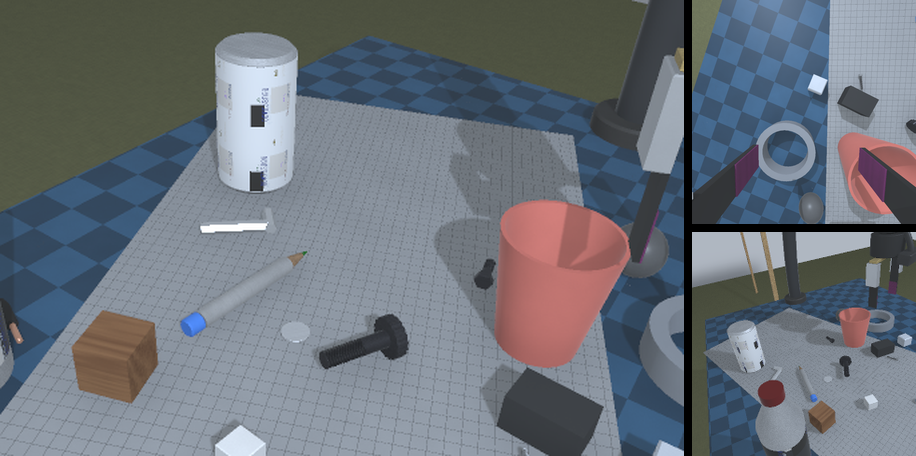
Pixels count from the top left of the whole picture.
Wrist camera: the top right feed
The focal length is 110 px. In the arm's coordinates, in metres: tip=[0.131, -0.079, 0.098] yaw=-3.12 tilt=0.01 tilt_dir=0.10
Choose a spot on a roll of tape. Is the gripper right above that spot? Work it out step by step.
Roll of tape: at (779, 169)
Going straight down, the gripper lands at: (807, 133)
Offset right in the picture ~ -0.048 m
Offset up in the picture ~ -0.070 m
Picture right, in the arm's axes = (cos(yaw), sin(yaw)) = (cos(-3.12), sin(-3.12)) = (-1.000, -0.022)
Picture up, in the arm's axes = (-sin(yaw), cos(yaw)) = (0.022, -1.000)
Move = offset right * picture right + offset up * picture up = -0.048 * (-1.000, -0.022) + (-0.070) * (0.022, -1.000) = (0.046, 0.071) m
Goal = tip + move = (0.131, -0.079) + (0.046, 0.071) = (0.177, -0.008) m
Length of the move = sqrt(0.046**2 + 0.071**2) = 0.085 m
Lined up (within 0.02 m)? 0.085 >= 0.02, so no
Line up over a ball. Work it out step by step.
Ball: at (811, 208)
Going straight down, the gripper lands at: (807, 133)
Offset right in the picture ~ 0.008 m
Offset up in the picture ~ -0.117 m
Picture right, in the arm's axes = (cos(yaw), sin(yaw)) = (cos(-3.12), sin(-3.12)) = (-1.000, -0.022)
Picture up, in the arm's axes = (-sin(yaw), cos(yaw)) = (0.022, -1.000)
Move = offset right * picture right + offset up * picture up = 0.008 * (-1.000, -0.022) + (-0.117) * (0.022, -1.000) = (-0.011, 0.117) m
Goal = tip + move = (0.131, -0.079) + (-0.011, 0.117) = (0.120, 0.038) m
Length of the move = sqrt((-0.011)**2 + 0.117**2) = 0.118 m
Lined up before moving (within 0.02 m)? 0.118 >= 0.02, so no
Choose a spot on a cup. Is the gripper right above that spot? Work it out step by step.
Cup: at (886, 154)
Going straight down, the gripper lands at: (807, 133)
Offset right in the picture ~ 0.114 m
Offset up in the picture ~ -0.020 m
Picture right, in the arm's axes = (cos(yaw), sin(yaw)) = (cos(-3.12), sin(-3.12)) = (-1.000, -0.022)
Picture up, in the arm's axes = (-sin(yaw), cos(yaw)) = (0.022, -1.000)
Move = offset right * picture right + offset up * picture up = 0.114 * (-1.000, -0.022) + (-0.020) * (0.022, -1.000) = (-0.114, 0.017) m
Goal = tip + move = (0.131, -0.079) + (-0.114, 0.017) = (0.017, -0.062) m
Length of the move = sqrt((-0.114)**2 + 0.017**2) = 0.115 m
Lined up (within 0.02 m)? 0.115 >= 0.02, so no
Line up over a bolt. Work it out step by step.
Bolt: at (861, 81)
Going straight down, the gripper lands at: (807, 133)
Offset right in the picture ~ 0.087 m
Offset up in the picture ~ 0.089 m
Picture right, in the arm's axes = (cos(yaw), sin(yaw)) = (cos(-3.12), sin(-3.12)) = (-1.000, -0.022)
Picture up, in the arm's axes = (-sin(yaw), cos(yaw)) = (0.022, -1.000)
Move = offset right * picture right + offset up * picture up = 0.087 * (-1.000, -0.022) + 0.089 * (0.022, -1.000) = (-0.085, -0.091) m
Goal = tip + move = (0.131, -0.079) + (-0.085, -0.091) = (0.046, -0.170) m
Length of the move = sqrt((-0.085)**2 + (-0.091)**2) = 0.125 m
Lined up before moving (within 0.02 m)? 0.125 >= 0.02, so no
